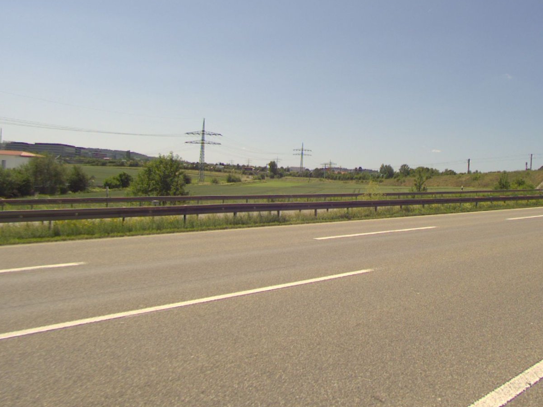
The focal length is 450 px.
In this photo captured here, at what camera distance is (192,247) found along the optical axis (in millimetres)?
10703

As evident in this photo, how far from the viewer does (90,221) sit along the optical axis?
44.3ft

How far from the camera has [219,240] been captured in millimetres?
11889

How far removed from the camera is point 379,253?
943 cm

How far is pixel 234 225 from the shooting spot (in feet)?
50.6

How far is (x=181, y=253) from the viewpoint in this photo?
9765 millimetres

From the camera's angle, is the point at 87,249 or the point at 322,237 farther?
the point at 322,237

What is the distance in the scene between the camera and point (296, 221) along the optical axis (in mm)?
17134

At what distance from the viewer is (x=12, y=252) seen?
10096 millimetres

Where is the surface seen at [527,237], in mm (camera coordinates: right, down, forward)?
(7199, 927, 12193)

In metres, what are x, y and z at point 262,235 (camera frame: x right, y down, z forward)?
(-0.24, 0.88, 12.92)

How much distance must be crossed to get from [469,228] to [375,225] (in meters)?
3.15

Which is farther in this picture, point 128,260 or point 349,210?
point 349,210

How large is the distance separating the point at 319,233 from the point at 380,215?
7454 mm

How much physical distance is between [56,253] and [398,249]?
747 cm

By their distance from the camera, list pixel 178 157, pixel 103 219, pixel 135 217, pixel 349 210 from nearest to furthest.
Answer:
pixel 103 219
pixel 135 217
pixel 349 210
pixel 178 157

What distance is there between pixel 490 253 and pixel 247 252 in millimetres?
5256

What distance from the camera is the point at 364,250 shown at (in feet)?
32.6

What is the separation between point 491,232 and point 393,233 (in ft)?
10.5

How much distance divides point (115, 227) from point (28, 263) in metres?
5.08

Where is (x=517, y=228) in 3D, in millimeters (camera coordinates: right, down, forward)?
(8280, 826, 14604)

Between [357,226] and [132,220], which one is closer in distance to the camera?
[132,220]

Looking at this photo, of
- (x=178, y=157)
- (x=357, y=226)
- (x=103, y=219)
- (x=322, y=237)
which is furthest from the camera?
(x=178, y=157)
